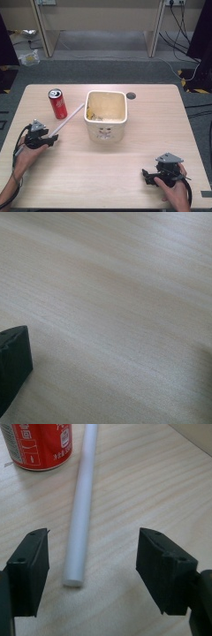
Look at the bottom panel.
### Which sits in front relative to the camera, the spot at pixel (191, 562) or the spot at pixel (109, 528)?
The spot at pixel (191, 562)

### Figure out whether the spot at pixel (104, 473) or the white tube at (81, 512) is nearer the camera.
The white tube at (81, 512)

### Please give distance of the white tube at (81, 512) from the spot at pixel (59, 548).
About 0.030m

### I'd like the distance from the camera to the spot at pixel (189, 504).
About 0.158m

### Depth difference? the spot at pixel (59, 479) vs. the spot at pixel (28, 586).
About 0.090m

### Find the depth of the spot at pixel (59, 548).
About 0.124m

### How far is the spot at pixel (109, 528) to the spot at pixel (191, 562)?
About 0.072m

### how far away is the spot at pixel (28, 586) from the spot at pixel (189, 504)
About 0.135m

